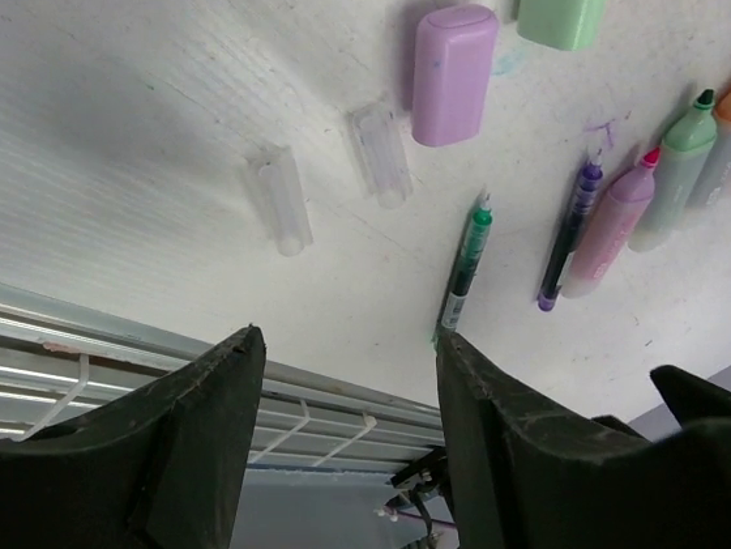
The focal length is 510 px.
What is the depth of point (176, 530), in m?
0.085
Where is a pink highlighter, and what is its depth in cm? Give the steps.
Pixel: (456, 35)
Edges: (449, 143), (459, 5)
Size in the image = √((459 - 449)² + (143 - 5)²) = 138 px
Actual size ≈ 4.0 cm
Distance = focal length × actual size / size in the image = 510 × 4.0 / 138 = 14.8 cm
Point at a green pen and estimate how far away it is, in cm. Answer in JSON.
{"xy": [475, 237], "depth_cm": 23.2}
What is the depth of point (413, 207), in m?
0.212
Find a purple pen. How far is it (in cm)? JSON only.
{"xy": [589, 179], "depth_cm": 22.9}
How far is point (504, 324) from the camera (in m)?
0.328
